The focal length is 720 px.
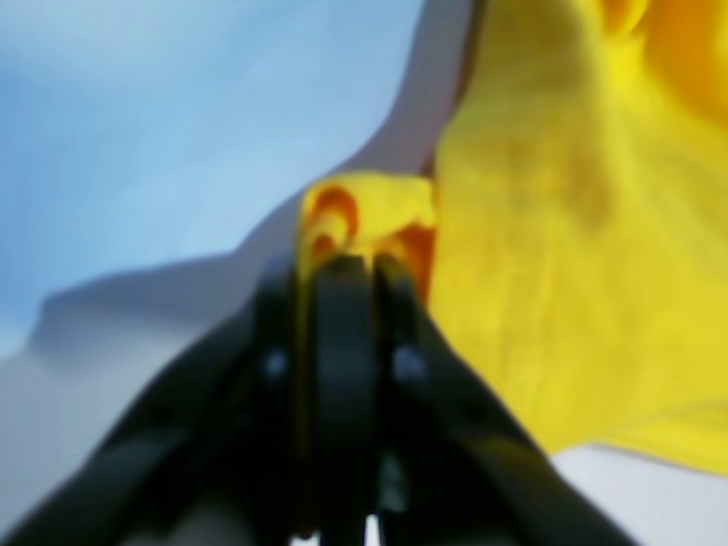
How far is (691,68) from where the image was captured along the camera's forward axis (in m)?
0.246

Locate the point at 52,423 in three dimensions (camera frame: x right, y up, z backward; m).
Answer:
(-0.066, -0.032, -0.148)

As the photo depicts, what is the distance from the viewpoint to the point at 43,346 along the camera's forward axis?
0.149m

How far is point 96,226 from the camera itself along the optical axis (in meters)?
0.157

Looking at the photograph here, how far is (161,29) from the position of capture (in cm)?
16.5

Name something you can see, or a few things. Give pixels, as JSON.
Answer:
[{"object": "t-shirt", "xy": [726, 193]}]

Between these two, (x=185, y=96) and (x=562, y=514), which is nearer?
(x=562, y=514)

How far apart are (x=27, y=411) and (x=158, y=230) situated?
4.9 cm

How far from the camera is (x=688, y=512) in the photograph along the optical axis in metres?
0.254

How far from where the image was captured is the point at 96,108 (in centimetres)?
15.8

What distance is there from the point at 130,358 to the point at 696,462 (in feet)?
0.645

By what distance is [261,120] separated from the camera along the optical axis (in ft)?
0.581

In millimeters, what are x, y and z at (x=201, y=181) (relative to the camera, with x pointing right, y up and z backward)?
(-38, 21, -169)

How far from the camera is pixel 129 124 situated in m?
0.161

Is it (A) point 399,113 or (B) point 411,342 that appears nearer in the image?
(B) point 411,342

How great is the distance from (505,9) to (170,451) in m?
0.162

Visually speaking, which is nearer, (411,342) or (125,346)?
(411,342)

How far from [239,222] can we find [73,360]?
5.0cm
